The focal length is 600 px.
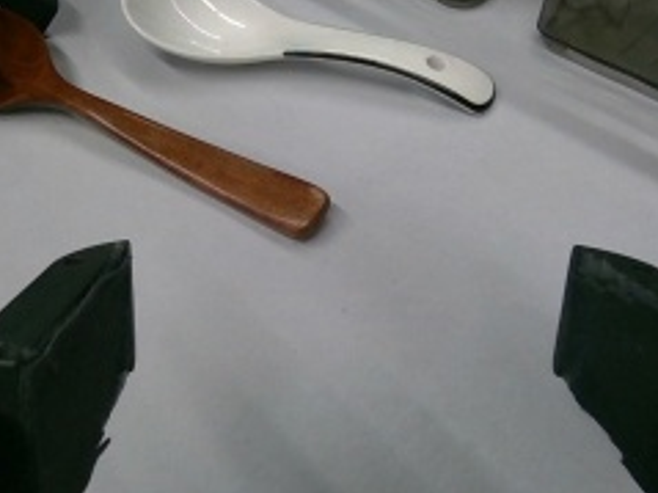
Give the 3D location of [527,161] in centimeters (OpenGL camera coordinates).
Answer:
(5.7, 2.5, -17.7)

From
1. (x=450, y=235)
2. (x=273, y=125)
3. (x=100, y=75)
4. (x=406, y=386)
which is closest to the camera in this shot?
(x=406, y=386)

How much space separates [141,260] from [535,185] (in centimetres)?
11.2

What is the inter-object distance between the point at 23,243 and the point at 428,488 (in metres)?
0.129

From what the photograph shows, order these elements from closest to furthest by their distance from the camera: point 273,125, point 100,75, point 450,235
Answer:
point 450,235 < point 273,125 < point 100,75

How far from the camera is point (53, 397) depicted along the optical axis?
0.063 m

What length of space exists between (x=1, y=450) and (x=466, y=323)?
0.108 m

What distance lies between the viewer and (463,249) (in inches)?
6.27

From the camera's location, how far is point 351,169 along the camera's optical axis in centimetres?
17.9

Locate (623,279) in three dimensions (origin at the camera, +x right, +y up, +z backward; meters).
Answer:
(0.039, -0.004, -0.082)

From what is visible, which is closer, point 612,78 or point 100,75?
point 612,78

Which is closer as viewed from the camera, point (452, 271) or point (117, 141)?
point (452, 271)

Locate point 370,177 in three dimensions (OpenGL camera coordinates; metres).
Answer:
(0.012, 0.020, -0.177)

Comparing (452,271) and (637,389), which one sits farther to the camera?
(452,271)

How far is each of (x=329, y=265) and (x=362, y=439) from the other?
4.7cm

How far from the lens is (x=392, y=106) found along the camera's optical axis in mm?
195

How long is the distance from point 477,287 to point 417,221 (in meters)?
0.025

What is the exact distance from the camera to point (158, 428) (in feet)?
0.440

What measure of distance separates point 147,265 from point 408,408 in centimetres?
7.9

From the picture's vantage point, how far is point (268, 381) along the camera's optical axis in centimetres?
14.0

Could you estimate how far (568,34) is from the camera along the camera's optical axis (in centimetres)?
19.7

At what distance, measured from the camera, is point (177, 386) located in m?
0.140

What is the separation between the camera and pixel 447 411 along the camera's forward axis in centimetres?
13.3
